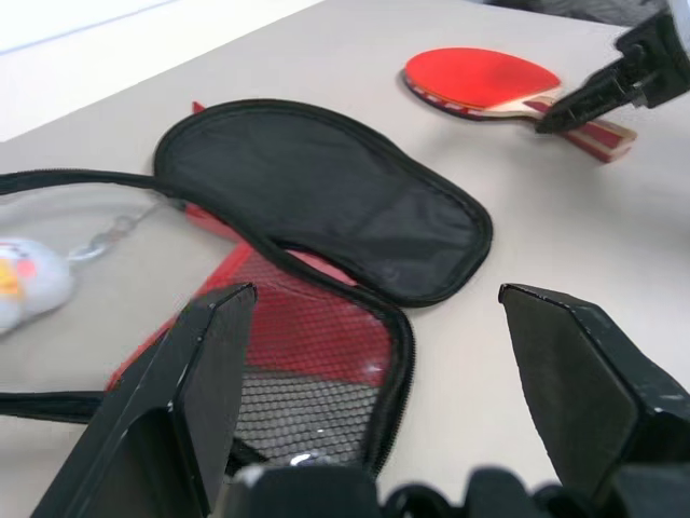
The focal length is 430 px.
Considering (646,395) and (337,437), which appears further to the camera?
(337,437)

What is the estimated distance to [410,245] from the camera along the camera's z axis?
0.274m

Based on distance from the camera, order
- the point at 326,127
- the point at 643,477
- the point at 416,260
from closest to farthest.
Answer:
the point at 643,477, the point at 416,260, the point at 326,127

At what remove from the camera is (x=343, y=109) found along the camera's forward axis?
0.412 m

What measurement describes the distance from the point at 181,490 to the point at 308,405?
0.446 feet

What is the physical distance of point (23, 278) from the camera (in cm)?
20.9

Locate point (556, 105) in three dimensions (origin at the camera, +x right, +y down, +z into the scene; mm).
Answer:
(181, -133, 359)

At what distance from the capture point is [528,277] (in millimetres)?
266

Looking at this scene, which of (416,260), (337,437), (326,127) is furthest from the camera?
(326,127)

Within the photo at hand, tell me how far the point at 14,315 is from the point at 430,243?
23.2cm

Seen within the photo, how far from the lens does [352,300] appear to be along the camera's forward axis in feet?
0.773

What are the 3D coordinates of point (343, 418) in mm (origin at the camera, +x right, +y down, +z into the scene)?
(-1, 70, 190)

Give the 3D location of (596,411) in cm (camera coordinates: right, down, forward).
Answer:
(4.0, 2.4, 6.6)

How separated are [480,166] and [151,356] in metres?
0.327

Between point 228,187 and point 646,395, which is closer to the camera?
point 646,395

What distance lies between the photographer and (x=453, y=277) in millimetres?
254

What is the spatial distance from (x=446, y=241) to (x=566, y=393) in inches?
8.15

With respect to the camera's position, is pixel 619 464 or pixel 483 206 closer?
pixel 619 464

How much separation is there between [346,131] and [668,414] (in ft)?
1.098

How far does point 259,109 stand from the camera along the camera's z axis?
382 mm

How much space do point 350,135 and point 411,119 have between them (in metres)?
0.076

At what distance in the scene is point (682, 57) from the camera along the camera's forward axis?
10.80 inches

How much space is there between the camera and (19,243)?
0.220 metres
